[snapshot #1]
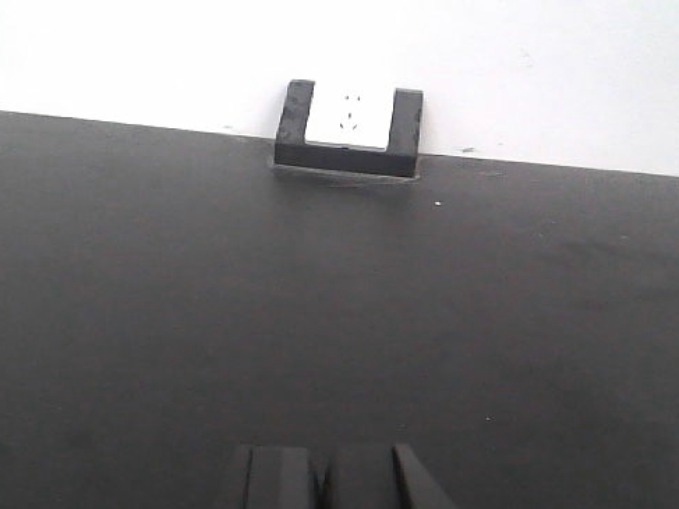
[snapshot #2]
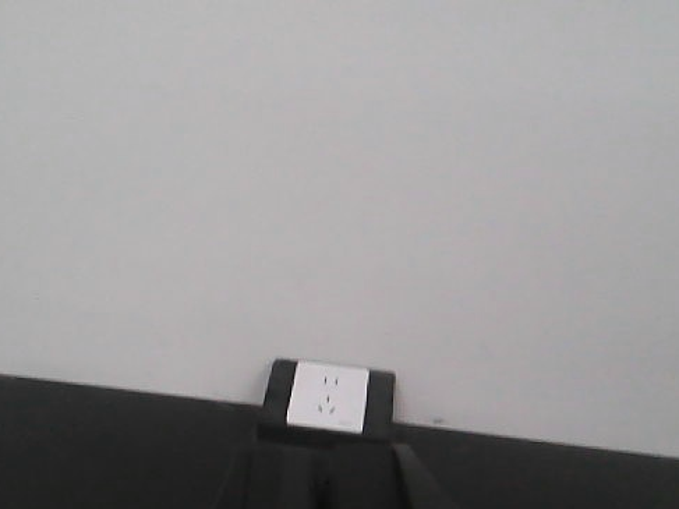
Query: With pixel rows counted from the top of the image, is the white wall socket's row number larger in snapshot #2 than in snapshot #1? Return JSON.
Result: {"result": "yes"}
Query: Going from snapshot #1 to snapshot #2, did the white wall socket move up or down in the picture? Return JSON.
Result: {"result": "down"}
